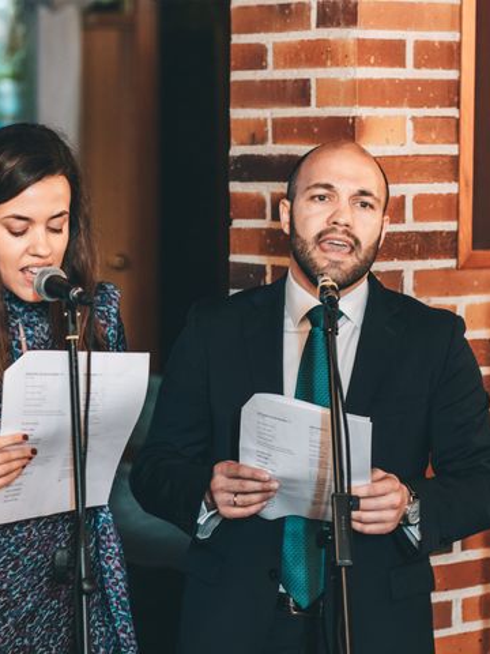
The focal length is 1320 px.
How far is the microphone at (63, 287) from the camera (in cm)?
213.3
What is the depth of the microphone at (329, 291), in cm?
205.2
